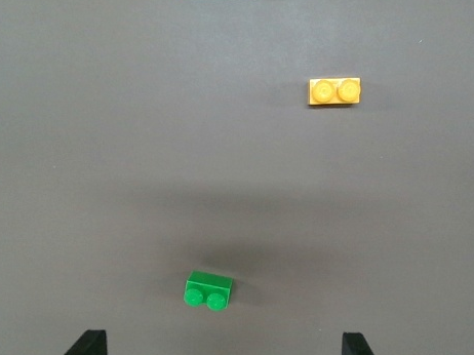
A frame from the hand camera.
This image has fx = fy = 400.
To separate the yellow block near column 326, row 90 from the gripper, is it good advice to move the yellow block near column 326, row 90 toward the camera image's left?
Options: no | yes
no
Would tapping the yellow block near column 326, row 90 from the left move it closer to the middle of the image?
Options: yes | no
no
